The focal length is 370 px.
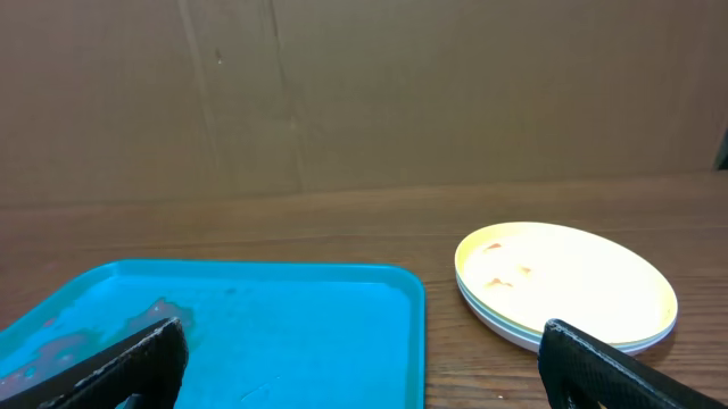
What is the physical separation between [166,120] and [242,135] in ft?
0.443

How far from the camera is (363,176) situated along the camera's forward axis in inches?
25.10

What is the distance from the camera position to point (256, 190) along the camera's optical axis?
26.28 inches

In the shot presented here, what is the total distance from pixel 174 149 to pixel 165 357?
0.645 meters

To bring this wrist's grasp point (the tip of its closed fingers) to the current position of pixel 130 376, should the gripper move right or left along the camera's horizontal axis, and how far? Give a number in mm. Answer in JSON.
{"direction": "left", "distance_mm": 46}

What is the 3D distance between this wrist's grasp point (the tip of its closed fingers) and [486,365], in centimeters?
24.3

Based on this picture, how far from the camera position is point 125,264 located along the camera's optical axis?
0.463 m

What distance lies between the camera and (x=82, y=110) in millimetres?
636

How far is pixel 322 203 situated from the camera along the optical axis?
0.600 m

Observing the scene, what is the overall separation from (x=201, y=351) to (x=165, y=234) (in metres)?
0.282

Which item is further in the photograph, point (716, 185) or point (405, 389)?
point (716, 185)

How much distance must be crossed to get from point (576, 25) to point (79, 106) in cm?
80.2

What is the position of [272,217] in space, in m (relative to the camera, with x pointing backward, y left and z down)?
(-0.570, 0.136, 0.023)

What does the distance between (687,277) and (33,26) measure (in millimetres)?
945

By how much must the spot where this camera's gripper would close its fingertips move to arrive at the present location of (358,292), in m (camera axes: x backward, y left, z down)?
(-0.293, 0.002, 0.059)

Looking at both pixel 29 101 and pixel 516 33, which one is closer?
pixel 516 33

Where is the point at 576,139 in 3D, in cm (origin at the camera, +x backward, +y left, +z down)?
(-57.5, -33.8, -10.0)

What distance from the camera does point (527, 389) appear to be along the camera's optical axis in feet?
0.890

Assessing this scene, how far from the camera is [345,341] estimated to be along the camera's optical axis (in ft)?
1.076

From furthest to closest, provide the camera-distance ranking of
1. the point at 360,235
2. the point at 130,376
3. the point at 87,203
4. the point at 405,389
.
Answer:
the point at 87,203
the point at 360,235
the point at 405,389
the point at 130,376

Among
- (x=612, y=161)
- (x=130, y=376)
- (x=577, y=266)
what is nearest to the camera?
(x=130, y=376)

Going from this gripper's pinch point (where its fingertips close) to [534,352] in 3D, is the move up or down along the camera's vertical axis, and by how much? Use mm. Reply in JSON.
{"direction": "down", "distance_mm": 88}

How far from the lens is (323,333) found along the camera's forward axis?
1.113ft

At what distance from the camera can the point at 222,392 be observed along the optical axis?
0.292m

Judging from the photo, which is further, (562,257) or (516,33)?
(516,33)

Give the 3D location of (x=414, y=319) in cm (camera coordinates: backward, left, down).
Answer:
(-33.9, -5.0, 10.8)

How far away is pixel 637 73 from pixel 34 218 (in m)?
1.022
